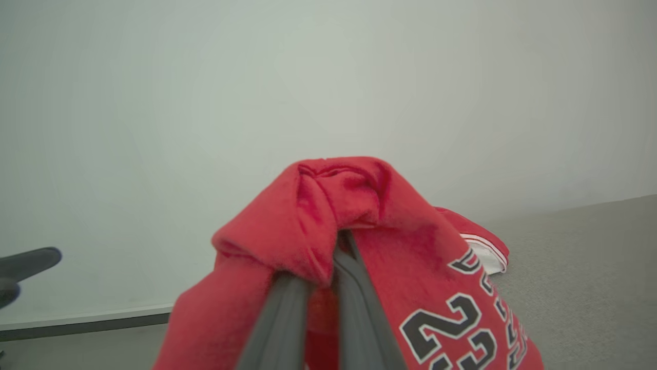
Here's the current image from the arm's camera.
**Give the range difference of the point at <129, 327> relative to the point at <117, 50>. Measure in m.**
0.231 metres

**How far would I have to move to get from the point at <182, 81> to the point at <414, 153> in a straight line? Measure in m.**
0.599 metres

**What depth does the camera see the point at <540, 83> at? Measure in m.**
0.655 metres

**Which has the larger depth value, the point at <488, 140> or the point at <139, 70>?**
The point at <488, 140>

**Tell me the distance between the camera and the point at <182, 81>. Measure in m.**
0.560 metres

